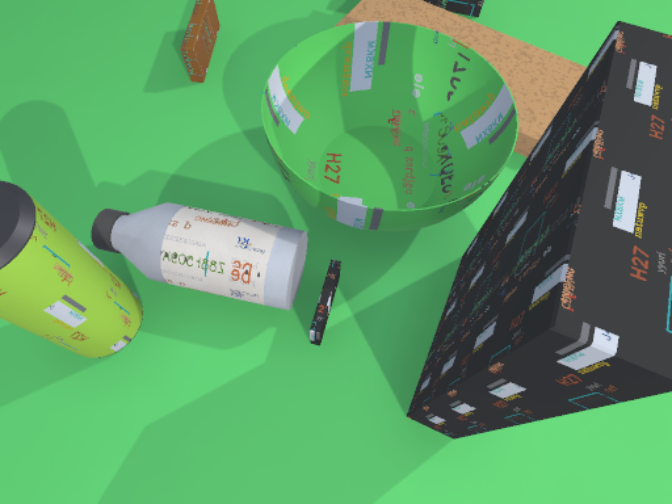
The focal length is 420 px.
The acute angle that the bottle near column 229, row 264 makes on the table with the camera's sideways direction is 13°.
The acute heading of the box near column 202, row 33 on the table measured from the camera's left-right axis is 87°.
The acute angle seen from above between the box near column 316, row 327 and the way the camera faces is 12°.
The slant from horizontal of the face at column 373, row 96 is 49°.
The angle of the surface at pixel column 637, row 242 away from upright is 90°.
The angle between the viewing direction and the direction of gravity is 27°.
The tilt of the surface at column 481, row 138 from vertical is 27°.
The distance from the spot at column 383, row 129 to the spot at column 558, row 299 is 0.299 meters.
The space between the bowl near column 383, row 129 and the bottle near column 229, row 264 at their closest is 0.016 meters.
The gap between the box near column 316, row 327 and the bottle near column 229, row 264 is 0.019 meters.
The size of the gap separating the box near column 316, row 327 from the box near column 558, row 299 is 0.071 meters.
